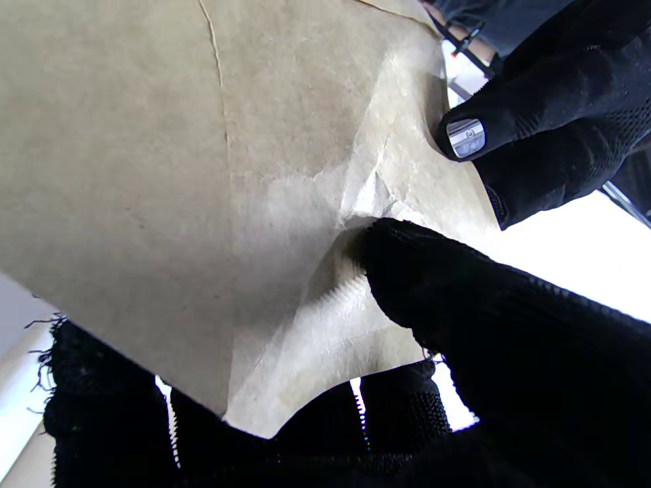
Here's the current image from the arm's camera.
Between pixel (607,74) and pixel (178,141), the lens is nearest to pixel (178,141).
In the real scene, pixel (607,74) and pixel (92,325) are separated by 18.5 cm, point to point.
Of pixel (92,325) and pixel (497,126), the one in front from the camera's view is pixel (92,325).
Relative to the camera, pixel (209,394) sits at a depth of 7.8 cm.
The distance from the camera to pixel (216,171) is 7.8 cm.
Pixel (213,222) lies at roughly 7.8 cm from the camera.
